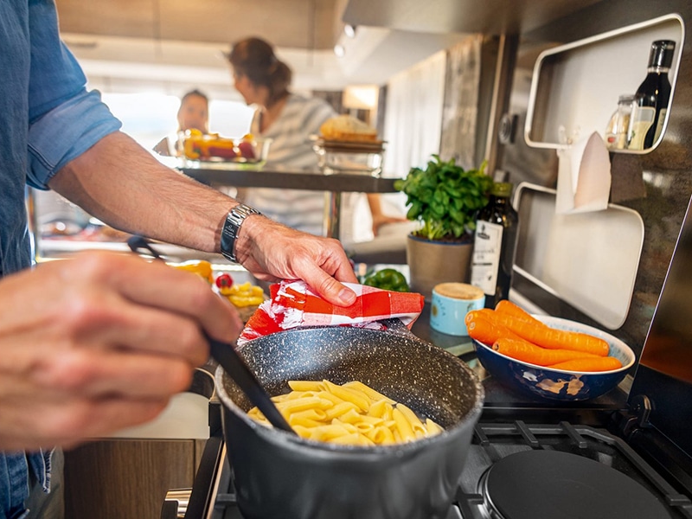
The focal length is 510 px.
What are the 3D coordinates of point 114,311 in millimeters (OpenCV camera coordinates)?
(-113, 26, 249)

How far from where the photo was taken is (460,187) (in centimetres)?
106

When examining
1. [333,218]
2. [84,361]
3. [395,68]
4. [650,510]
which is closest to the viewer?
[84,361]

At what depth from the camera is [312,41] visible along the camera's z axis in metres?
3.36

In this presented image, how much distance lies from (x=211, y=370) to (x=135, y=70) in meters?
3.62

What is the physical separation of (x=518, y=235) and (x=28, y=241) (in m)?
1.01

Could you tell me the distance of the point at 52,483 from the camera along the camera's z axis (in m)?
0.75

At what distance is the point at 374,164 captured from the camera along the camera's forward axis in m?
1.39

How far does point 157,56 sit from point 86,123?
9.79ft

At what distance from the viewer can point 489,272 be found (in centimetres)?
103

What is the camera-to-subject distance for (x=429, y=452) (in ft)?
1.09

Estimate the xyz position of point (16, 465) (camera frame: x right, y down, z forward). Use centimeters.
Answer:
(-38, 24, 59)

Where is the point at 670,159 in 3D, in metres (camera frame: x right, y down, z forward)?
(0.45, -0.14, 0.72)

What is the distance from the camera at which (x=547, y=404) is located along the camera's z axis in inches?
26.7

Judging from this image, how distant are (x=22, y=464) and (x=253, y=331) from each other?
0.31 metres

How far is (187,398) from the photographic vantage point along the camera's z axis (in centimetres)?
99

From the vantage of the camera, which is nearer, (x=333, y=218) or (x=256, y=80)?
(x=333, y=218)

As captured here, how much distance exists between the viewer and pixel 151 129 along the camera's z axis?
15.7 ft

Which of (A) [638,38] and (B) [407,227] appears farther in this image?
(B) [407,227]

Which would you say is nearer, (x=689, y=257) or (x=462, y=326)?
(x=689, y=257)

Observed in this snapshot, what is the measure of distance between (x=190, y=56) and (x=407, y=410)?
3.41 meters

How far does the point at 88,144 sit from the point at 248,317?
422 millimetres

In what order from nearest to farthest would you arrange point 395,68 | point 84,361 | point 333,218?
point 84,361, point 333,218, point 395,68
